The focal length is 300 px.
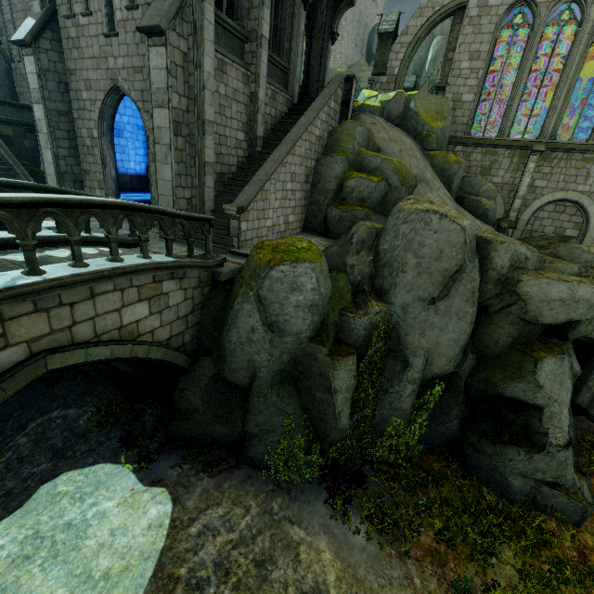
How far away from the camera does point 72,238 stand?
5047mm

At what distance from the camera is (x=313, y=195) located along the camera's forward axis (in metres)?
14.0

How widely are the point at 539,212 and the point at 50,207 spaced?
2417 centimetres

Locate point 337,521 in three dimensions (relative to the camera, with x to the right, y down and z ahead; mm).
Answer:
(1126, 6250, 8281)

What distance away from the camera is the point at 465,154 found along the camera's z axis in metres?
19.4

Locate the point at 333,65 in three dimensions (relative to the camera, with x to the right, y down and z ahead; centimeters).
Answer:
(511, -3231, 4144)

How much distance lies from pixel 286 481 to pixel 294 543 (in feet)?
5.21

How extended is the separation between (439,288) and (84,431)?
40.0ft

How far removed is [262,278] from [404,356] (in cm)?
511

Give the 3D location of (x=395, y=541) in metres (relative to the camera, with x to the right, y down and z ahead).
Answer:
(2.67, 6.60, 8.02)

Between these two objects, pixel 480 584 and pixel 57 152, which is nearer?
pixel 480 584

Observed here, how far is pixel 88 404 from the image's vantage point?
10.8 meters

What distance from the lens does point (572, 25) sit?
31531 millimetres

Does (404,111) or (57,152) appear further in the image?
(404,111)

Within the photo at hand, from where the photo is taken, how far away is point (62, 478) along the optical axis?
8688 mm

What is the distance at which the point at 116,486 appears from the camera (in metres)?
8.55

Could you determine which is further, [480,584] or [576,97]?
[576,97]

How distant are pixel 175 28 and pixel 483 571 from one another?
16780mm

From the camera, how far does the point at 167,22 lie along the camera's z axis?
27.0 feet

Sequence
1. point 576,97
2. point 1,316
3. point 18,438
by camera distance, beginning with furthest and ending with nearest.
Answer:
point 576,97 > point 18,438 > point 1,316

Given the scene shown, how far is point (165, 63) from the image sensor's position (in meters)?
8.68

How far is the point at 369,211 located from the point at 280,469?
10.4 m

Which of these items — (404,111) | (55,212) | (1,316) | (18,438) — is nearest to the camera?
(1,316)
